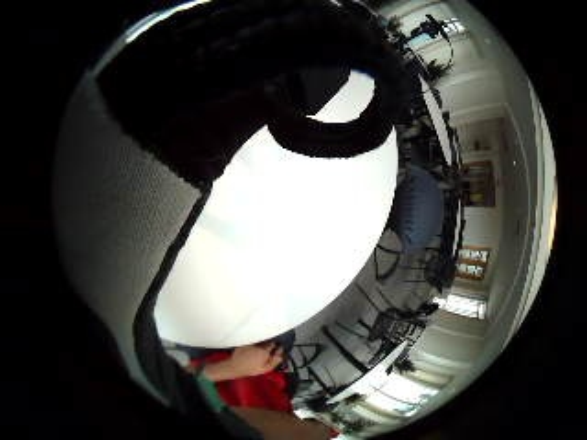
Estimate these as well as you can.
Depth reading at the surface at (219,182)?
19.5 cm
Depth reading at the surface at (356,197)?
30.0 cm
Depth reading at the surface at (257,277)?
22.5 cm
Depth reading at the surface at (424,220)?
63.0 cm
